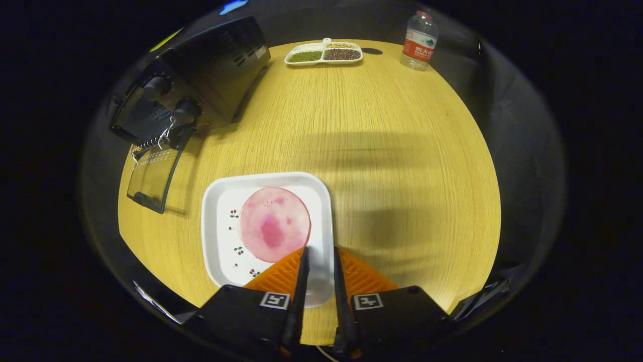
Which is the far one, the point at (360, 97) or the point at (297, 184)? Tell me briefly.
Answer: Farther: the point at (360, 97)
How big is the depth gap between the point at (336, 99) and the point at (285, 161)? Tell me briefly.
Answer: It's 3 cm deeper.
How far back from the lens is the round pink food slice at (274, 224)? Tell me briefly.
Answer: Depth: 14 cm.
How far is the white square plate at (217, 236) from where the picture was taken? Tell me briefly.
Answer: The camera is 14 cm from the white square plate at (217, 236).
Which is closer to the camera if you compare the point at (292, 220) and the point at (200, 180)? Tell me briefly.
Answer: The point at (292, 220) is closer.
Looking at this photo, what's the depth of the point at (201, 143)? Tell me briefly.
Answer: The camera is 19 cm from the point at (201, 143).
